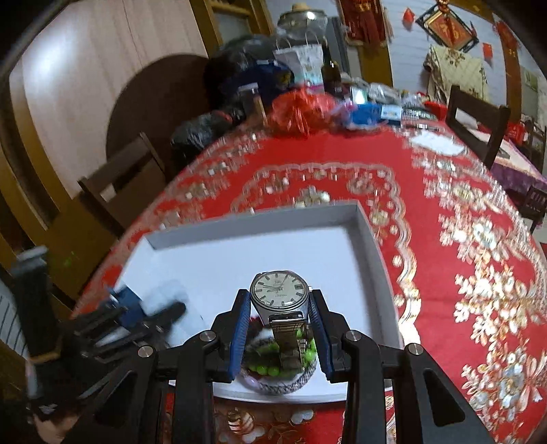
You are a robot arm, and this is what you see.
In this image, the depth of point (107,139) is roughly 68 centimetres.
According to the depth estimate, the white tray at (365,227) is 22 centimetres from the camera.
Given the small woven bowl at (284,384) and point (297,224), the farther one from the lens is point (297,224).
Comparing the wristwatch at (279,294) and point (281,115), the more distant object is point (281,115).
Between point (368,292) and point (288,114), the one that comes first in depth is point (368,292).
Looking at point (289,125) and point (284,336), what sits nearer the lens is point (284,336).
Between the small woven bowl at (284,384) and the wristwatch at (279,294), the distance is 10 centimetres.
